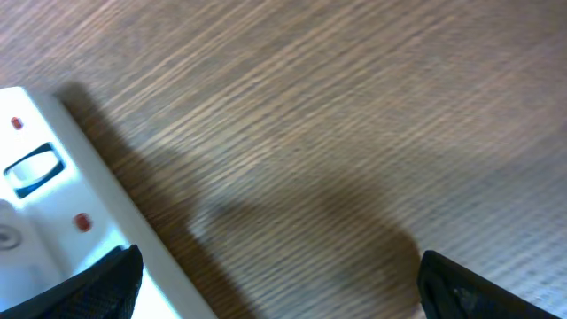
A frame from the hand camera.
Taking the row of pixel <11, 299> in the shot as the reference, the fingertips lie above it.
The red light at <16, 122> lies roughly 12.2 centimeters from the fingertips.
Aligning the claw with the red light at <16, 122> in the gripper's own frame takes 10.9 centimeters to the left and 3.6 centimeters up.
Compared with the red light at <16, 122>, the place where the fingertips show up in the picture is lower.
